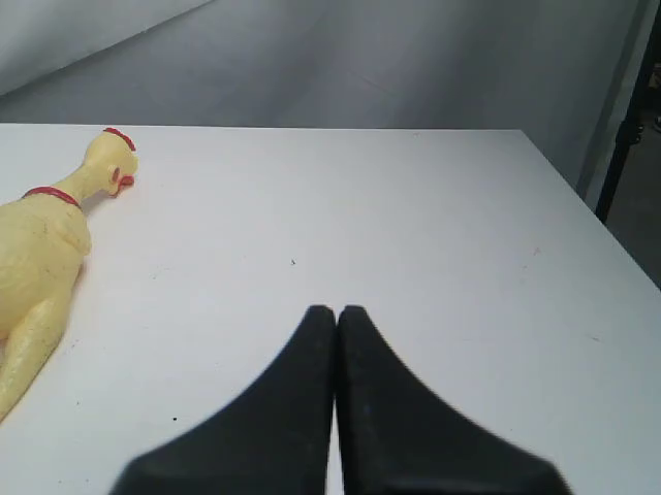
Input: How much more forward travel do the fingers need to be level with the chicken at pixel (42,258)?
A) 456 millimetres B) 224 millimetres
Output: B
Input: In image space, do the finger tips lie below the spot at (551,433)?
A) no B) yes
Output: A
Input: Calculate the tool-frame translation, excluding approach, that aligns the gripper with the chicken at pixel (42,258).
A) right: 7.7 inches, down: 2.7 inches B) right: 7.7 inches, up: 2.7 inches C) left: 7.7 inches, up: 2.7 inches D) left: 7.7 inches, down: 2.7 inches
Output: D
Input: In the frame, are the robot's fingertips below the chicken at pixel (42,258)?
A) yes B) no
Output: A
